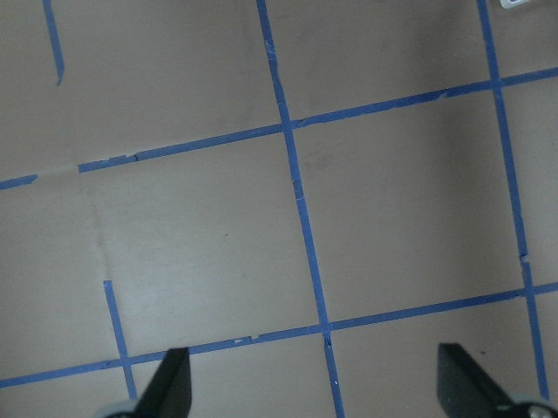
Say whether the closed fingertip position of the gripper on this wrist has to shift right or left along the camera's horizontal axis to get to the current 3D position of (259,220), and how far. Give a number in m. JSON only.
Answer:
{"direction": "left", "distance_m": 0.037}

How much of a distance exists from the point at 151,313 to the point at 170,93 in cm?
26.1

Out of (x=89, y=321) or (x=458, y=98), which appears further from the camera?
(x=89, y=321)

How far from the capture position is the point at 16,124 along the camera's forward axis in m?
0.47

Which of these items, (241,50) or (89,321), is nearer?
(241,50)

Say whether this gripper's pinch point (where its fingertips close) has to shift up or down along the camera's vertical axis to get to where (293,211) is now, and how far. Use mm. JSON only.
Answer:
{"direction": "up", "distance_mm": 55}

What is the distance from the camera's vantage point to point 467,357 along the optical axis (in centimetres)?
13.1

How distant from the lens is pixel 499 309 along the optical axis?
468mm

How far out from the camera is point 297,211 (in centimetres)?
46.9

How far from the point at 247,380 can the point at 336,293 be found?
15.2 cm

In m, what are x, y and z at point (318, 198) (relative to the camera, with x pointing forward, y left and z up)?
(0.467, -0.044, 0.013)

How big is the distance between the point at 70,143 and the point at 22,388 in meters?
0.31

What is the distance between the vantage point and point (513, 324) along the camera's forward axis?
469mm

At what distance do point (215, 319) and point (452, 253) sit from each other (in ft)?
0.94

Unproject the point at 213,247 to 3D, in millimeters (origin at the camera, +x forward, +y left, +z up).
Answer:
(477, 80, -46)

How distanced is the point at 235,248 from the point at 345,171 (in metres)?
0.16

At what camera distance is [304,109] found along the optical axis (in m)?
0.46

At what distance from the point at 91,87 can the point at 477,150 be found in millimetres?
447

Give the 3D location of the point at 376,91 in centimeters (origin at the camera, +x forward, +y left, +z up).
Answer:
(45.5, -10.7, 13.3)

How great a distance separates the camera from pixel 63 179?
47.8cm

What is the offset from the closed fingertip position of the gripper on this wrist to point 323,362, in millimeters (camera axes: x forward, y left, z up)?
(322, -38, -125)

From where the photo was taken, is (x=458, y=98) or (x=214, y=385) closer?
(x=458, y=98)

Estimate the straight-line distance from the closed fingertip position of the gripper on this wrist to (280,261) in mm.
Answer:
315

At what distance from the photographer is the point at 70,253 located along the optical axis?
48.5 cm

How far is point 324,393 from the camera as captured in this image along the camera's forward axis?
1.592 ft
